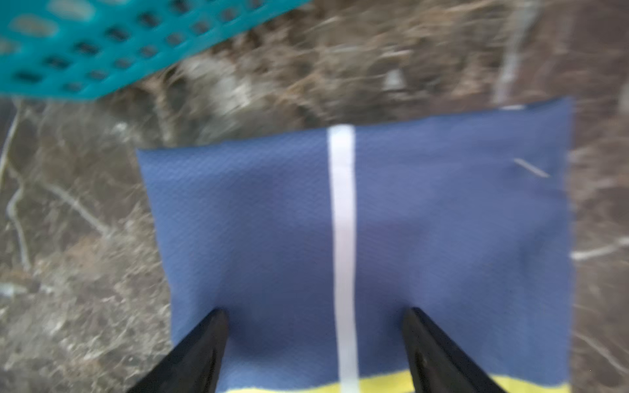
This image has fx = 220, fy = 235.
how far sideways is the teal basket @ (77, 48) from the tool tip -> Left: 7.2 cm
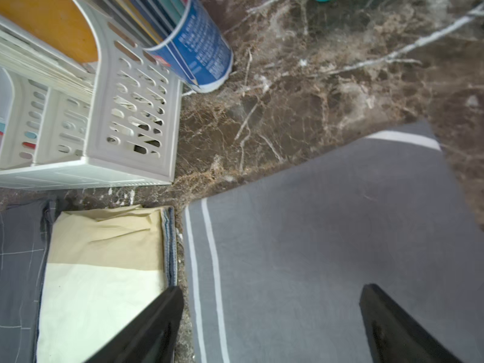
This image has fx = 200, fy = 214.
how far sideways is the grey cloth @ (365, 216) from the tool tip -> Right: 7.7 cm
